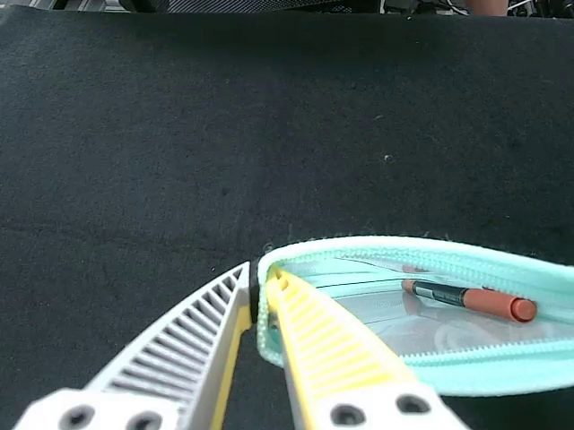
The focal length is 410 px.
closer to camera: the surface at x=93, y=219 or the surface at x=78, y=59?
Answer:
The surface at x=93, y=219
Depth-wise, the surface at x=474, y=210 or the surface at x=285, y=90: which comes first?
Answer:
The surface at x=474, y=210
How far does the surface at x=146, y=185 lie from the point of view of this shot (cm)? A rough figure will do.
Answer:
34 cm
What's the z-distance of the surface at x=296, y=216 from the camera (cm)? A rough figure will do.
Answer:
32 cm
